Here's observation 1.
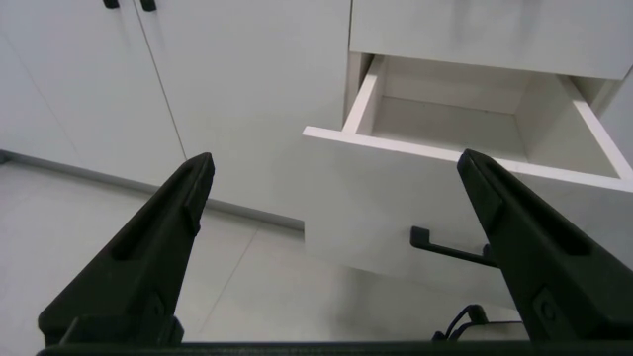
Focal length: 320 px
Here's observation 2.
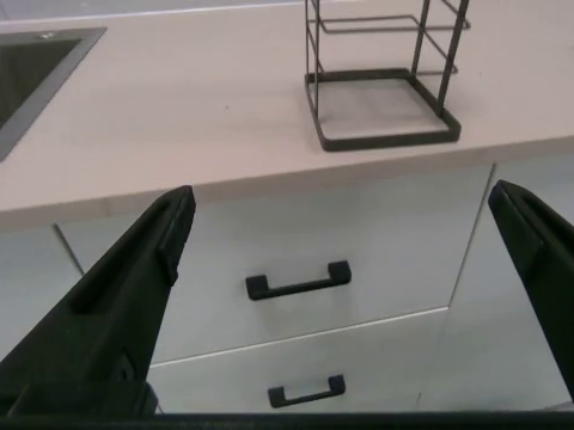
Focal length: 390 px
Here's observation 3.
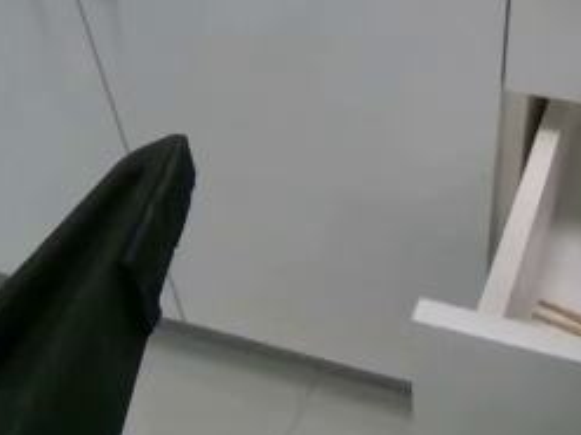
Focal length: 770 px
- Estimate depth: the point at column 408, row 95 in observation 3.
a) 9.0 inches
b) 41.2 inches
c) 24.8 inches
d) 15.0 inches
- c
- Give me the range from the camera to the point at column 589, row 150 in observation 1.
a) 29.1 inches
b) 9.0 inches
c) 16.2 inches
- c
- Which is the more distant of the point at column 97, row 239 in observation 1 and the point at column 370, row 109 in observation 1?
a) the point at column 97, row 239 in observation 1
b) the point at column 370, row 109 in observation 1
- a
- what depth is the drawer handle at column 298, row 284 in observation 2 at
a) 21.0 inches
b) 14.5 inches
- b
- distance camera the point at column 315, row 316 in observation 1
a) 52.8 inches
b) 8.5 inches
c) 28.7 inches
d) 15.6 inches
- c
